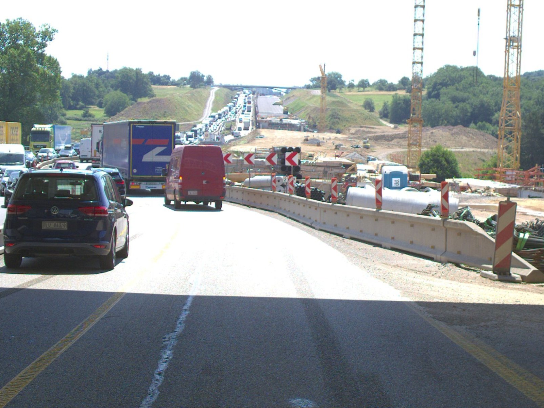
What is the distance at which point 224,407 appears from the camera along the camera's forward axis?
309 inches

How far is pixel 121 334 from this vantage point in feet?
38.3

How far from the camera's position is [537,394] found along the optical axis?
845 centimetres

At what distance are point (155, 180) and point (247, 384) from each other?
54.9m

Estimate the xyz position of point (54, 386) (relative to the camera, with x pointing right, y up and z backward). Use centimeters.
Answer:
(-160, -134, -858)

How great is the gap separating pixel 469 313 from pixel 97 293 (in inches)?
195

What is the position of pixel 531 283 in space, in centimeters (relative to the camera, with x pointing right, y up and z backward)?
(396, -120, -1773)

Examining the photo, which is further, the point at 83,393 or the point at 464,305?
the point at 464,305

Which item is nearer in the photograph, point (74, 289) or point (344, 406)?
point (344, 406)

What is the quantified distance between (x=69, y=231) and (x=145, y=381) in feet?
29.9

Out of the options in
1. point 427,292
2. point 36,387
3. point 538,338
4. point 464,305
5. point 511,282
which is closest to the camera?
point 36,387

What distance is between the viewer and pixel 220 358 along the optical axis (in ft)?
32.7

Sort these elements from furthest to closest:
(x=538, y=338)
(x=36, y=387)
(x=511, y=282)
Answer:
(x=511, y=282)
(x=538, y=338)
(x=36, y=387)

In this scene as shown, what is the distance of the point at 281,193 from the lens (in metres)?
46.8

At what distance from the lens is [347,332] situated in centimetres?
1179

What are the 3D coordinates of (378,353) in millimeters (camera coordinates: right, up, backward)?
(941, -1310, -10248)

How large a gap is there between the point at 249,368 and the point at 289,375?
521mm

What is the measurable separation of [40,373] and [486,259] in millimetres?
12322

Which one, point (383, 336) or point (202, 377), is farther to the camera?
point (383, 336)

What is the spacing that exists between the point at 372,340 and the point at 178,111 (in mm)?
52416

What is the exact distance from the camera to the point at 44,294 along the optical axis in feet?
49.3

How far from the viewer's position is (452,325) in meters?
12.5

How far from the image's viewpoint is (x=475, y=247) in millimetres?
20699
